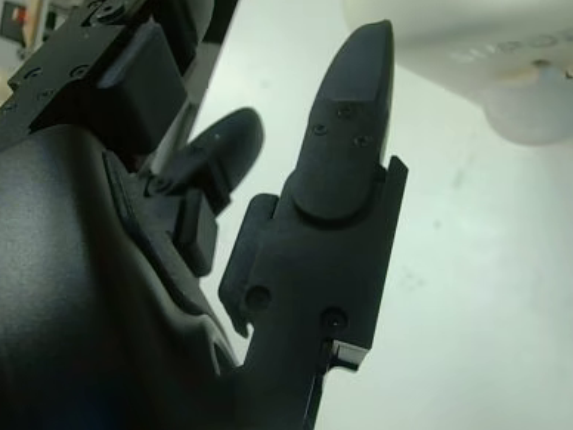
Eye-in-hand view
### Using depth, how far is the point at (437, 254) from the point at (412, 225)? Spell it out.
two centimetres

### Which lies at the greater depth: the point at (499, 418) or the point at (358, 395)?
the point at (358, 395)

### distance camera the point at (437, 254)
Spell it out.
twenty-four centimetres

